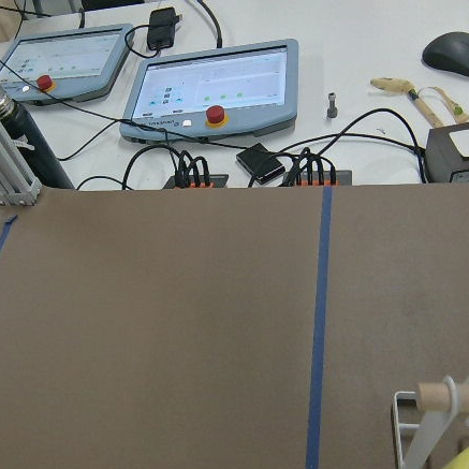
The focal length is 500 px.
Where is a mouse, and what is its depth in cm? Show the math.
Pixel: (459, 53)
Edges: (455, 72), (465, 33)
Span in the image = √((465 - 455)² + (72 - 33)²) = 40 px
Actual span ≈ 6.3 cm
Distance from the camera = focal length · actual span / span in the image = 500 · 6.3 / 40 = 78.8 cm
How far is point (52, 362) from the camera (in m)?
0.512
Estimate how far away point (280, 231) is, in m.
0.544
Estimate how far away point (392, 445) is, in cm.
39.3
